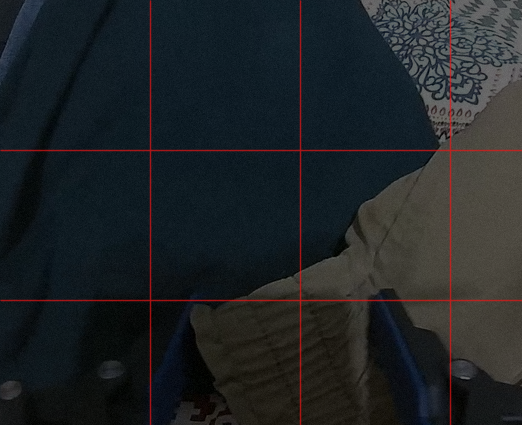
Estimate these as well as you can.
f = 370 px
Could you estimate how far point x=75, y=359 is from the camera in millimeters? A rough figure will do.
116mm
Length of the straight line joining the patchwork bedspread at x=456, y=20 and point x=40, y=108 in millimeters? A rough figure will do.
257mm
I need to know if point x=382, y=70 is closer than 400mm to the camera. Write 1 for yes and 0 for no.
1
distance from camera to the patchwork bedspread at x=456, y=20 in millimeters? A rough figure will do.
203mm
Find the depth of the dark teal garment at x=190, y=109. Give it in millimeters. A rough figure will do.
144mm
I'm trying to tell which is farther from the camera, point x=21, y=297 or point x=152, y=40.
point x=152, y=40
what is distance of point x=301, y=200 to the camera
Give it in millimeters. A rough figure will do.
139mm
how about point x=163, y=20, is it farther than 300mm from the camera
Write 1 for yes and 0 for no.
0
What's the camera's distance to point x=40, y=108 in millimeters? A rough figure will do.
127mm
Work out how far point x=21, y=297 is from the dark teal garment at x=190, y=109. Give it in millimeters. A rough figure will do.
100mm
